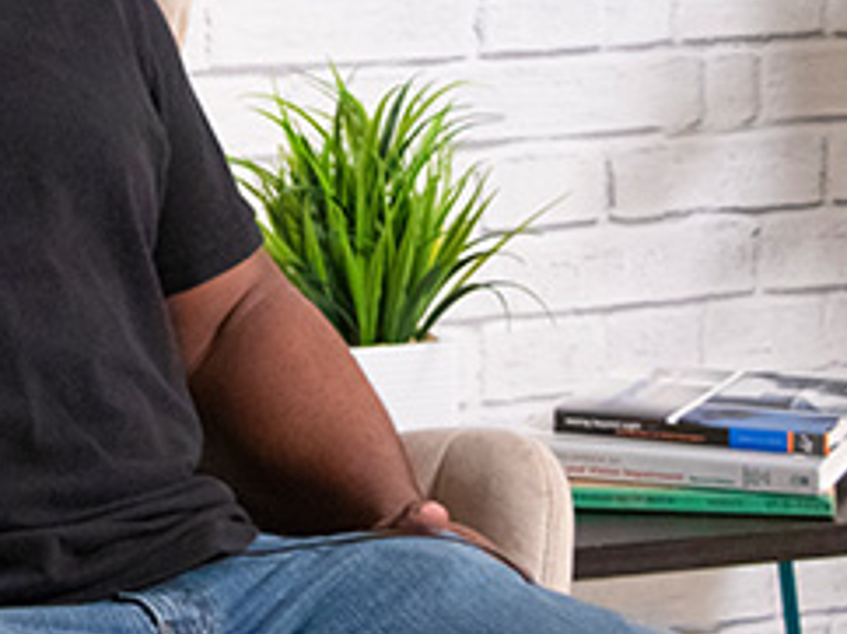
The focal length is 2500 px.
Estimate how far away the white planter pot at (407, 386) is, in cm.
219.1
